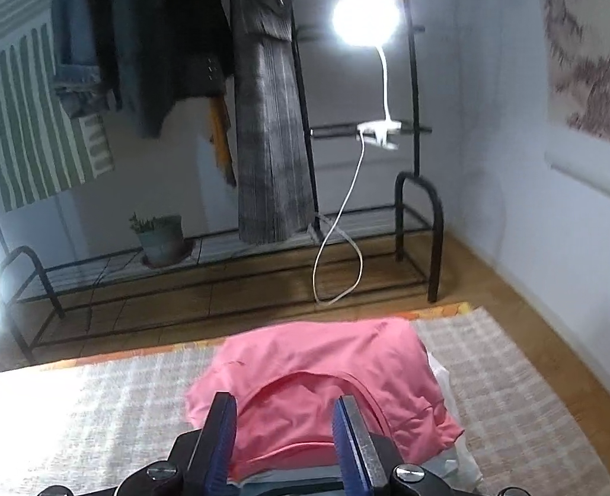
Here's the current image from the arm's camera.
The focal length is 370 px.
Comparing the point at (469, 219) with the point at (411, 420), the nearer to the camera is the point at (411, 420).
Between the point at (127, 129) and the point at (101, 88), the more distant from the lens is the point at (127, 129).
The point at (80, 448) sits 0.357 m from the camera.
